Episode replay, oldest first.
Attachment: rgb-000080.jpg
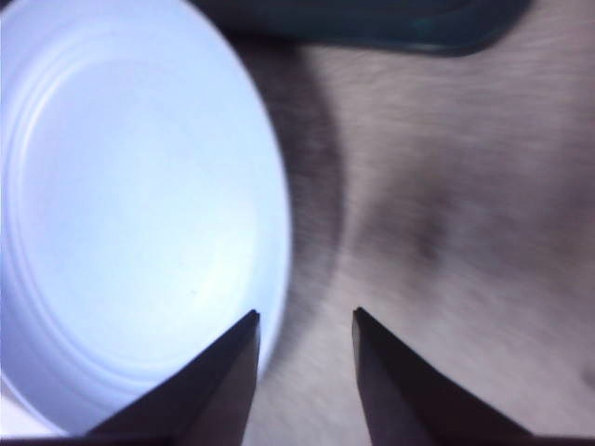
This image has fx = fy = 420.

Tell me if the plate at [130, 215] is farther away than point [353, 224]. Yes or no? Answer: Yes
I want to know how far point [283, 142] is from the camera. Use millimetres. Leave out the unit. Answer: 162
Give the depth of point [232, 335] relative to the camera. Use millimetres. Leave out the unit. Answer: 104
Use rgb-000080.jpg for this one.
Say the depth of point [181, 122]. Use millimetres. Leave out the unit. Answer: 174
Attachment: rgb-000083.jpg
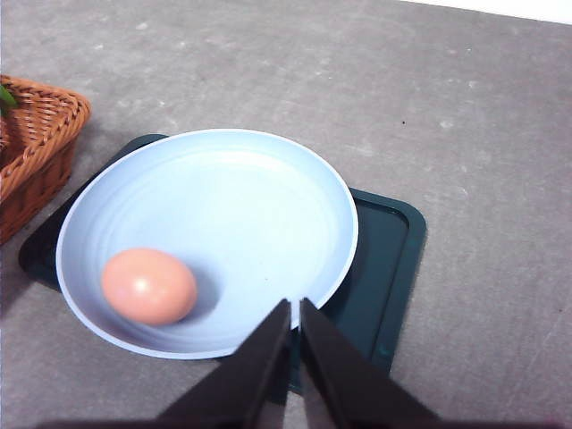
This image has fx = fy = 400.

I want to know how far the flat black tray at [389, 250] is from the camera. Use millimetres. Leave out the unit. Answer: 292
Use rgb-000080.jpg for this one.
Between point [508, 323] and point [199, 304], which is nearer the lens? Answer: point [508, 323]
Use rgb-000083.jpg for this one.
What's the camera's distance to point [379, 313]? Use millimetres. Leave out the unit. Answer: 260
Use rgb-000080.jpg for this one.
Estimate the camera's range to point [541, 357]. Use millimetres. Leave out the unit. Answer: 130
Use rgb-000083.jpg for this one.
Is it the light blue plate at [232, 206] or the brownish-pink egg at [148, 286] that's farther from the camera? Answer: light blue plate
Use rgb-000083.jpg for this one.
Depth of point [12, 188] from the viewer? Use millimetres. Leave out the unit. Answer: 261
